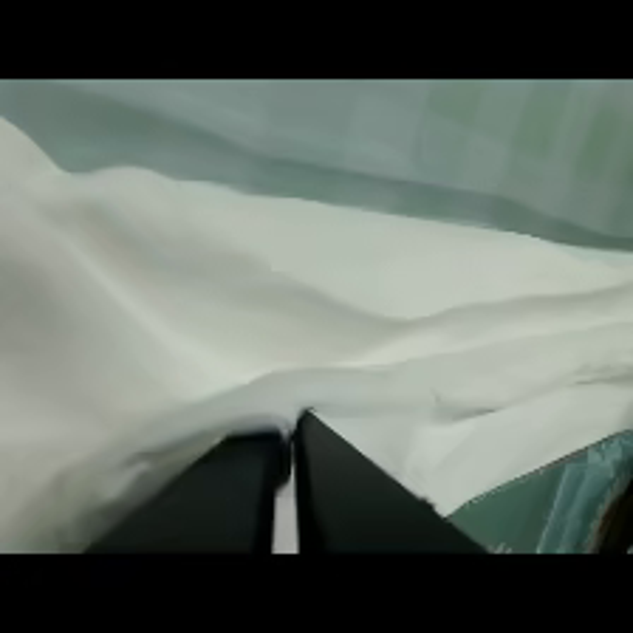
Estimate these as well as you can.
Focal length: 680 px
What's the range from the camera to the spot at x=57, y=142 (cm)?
17.0cm

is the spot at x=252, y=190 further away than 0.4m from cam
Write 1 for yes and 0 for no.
0

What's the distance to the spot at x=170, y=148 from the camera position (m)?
0.194m

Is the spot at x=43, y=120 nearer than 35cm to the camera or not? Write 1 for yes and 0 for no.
1

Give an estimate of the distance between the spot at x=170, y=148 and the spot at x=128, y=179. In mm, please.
17mm

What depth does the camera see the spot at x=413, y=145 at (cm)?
27.0cm

